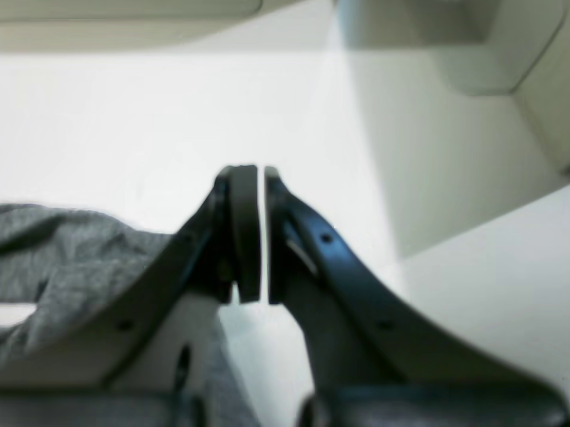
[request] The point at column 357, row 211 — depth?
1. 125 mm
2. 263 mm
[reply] 2
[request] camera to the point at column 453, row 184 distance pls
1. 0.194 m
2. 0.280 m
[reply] 2
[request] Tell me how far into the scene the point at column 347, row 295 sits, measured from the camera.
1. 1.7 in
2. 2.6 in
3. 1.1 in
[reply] 2
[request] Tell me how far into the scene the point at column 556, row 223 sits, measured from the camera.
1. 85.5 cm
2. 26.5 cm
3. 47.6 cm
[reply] 2
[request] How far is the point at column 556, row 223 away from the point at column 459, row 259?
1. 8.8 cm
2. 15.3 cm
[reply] 1
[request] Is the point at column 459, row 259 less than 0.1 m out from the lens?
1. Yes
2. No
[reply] 2
